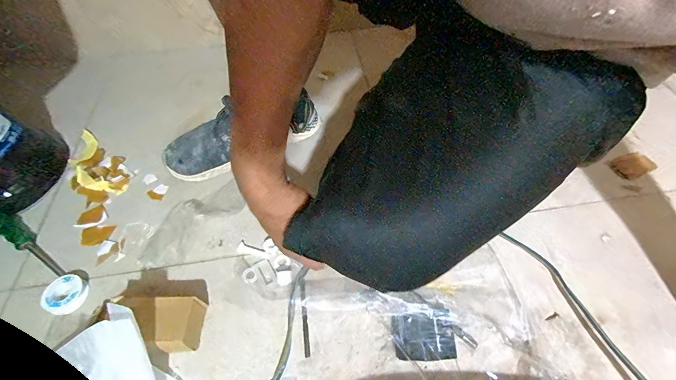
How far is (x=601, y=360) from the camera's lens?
38.9cm

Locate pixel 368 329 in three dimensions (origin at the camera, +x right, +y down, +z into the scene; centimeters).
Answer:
(3.9, 18.2, 42.2)

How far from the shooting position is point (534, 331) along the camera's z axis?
1.332ft

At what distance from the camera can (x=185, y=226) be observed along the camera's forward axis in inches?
20.65

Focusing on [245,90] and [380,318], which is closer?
[245,90]

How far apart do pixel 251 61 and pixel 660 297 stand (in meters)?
0.57

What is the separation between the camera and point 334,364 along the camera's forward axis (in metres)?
0.40

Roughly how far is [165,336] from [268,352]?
0.12m

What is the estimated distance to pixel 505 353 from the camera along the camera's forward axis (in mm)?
391

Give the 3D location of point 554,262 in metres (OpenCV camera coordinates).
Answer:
(0.313, 0.105, 0.468)

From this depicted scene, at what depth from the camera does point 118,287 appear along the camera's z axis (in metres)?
0.47

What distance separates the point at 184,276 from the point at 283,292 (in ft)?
0.51

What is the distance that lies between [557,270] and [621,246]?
10.2 cm

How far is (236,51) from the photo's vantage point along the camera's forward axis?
0.29m

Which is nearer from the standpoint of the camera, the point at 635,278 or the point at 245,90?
the point at 245,90

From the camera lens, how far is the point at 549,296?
438 mm

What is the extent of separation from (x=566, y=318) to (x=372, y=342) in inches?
9.95

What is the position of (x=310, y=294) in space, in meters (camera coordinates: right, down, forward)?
(-0.039, 0.146, 0.450)

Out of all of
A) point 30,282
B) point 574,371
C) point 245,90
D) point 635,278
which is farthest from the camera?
point 30,282

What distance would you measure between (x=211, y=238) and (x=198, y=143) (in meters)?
0.17

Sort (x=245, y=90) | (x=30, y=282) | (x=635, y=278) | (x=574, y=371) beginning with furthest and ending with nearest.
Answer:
(x=30, y=282) → (x=635, y=278) → (x=574, y=371) → (x=245, y=90)

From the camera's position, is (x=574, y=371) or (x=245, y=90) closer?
(x=245, y=90)

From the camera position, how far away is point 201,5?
78.0 centimetres
